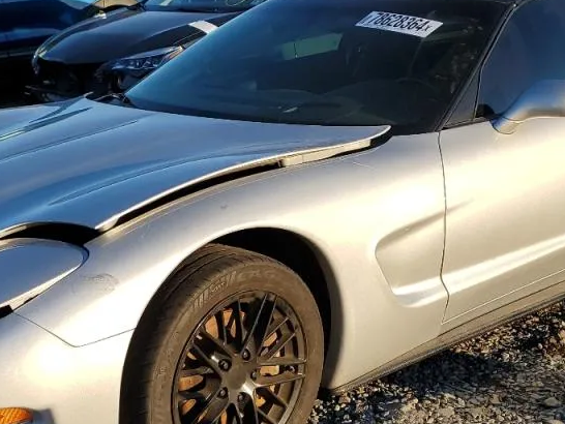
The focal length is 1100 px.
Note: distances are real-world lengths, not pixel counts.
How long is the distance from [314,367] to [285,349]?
0.13m

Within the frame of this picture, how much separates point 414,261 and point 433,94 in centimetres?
69

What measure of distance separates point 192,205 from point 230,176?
224 millimetres

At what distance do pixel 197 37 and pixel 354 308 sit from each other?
4486mm

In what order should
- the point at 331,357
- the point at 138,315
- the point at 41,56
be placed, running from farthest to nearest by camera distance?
the point at 41,56 > the point at 331,357 > the point at 138,315

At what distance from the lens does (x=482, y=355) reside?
431 cm

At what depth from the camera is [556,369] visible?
4.17 meters

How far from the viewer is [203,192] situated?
10.5 feet

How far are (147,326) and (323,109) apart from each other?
1.30 m

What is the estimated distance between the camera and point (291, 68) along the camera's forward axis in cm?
424

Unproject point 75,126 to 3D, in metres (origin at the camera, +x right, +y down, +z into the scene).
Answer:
(-0.73, -0.30, 3.90)

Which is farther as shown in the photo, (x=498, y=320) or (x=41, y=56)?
(x=41, y=56)

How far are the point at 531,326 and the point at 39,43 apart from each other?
21.4ft

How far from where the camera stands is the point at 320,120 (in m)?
3.82

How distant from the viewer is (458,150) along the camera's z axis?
374cm

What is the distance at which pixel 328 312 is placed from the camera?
3.43 m

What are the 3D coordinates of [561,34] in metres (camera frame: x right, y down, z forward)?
(1.11, -0.70, 4.45)

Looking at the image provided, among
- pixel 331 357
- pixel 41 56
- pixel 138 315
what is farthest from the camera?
pixel 41 56

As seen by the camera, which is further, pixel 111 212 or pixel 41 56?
pixel 41 56

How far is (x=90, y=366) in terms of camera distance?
2.78 meters

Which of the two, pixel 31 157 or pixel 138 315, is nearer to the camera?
pixel 138 315

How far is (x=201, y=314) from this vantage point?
2.99 meters

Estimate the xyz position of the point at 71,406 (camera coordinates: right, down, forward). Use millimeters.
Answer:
(-536, 496, 2766)
